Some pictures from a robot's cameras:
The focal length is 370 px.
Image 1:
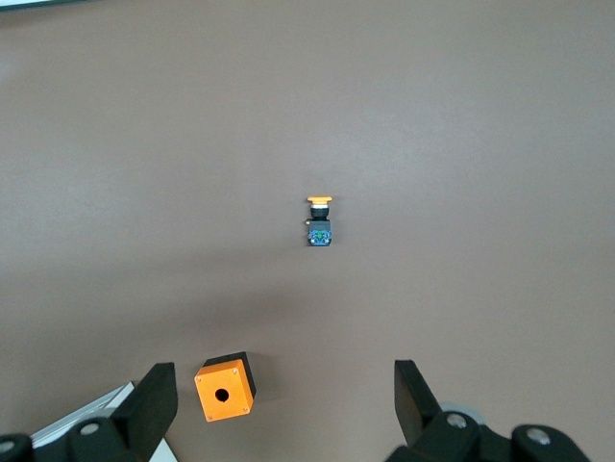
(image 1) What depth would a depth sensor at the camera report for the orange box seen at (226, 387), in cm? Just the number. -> 57.6
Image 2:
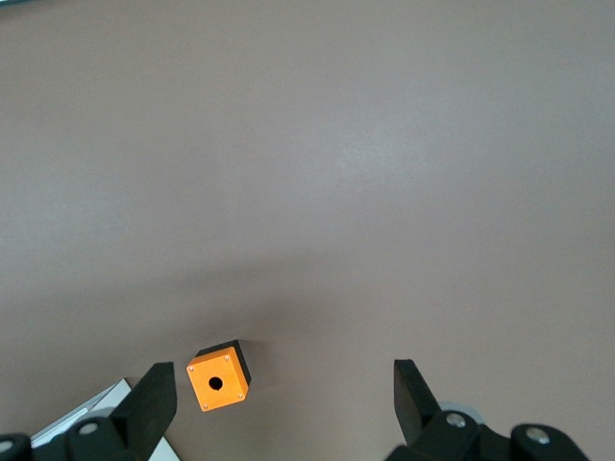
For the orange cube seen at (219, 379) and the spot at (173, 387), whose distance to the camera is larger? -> orange cube seen at (219, 379)
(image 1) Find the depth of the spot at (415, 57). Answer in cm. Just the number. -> 57.3
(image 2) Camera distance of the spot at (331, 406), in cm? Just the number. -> 63.6
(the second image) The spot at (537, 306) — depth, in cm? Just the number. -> 60.9
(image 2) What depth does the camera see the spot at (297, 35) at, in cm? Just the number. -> 57.4
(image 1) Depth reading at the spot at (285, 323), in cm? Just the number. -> 62.6
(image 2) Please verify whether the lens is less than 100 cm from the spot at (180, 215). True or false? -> True.
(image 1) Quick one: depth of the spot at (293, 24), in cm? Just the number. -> 57.5
